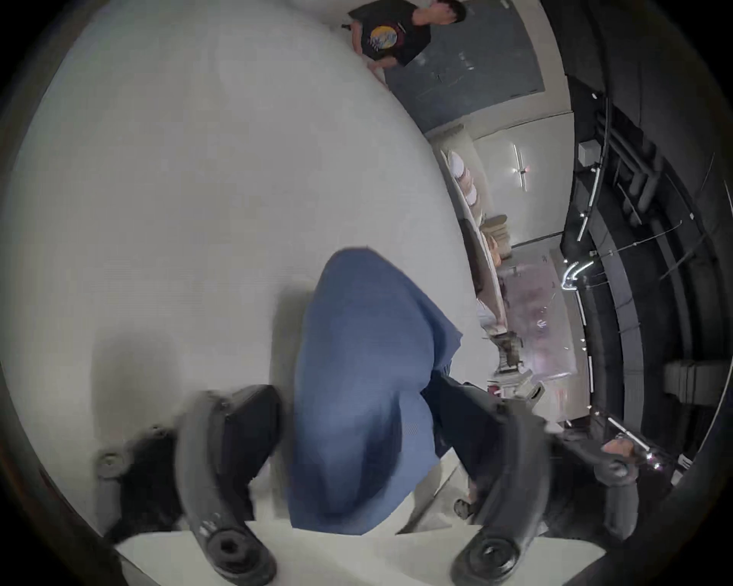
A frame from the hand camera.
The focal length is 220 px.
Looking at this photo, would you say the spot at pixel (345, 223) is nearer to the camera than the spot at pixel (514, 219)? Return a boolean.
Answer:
true
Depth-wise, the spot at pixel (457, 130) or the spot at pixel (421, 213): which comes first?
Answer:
spot at pixel (421, 213)
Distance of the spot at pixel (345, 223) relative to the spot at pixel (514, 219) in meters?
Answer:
5.07
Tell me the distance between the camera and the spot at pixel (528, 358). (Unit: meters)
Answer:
5.73
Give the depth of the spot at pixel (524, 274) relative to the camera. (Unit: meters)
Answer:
5.81
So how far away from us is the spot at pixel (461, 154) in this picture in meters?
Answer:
2.39
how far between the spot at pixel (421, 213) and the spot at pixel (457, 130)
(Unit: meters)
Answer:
2.79
